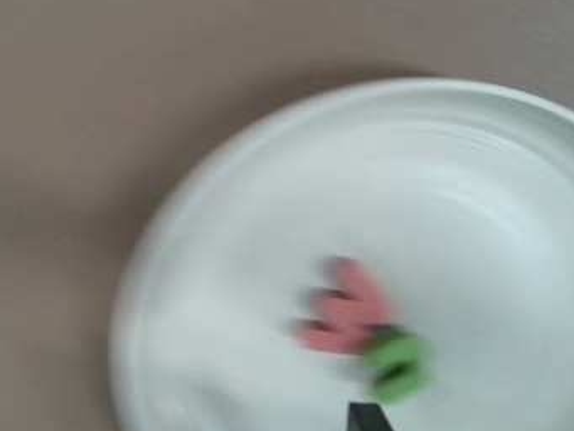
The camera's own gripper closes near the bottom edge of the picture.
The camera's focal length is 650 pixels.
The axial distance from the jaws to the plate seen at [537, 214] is 64 mm.
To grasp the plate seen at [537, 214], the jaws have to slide right.
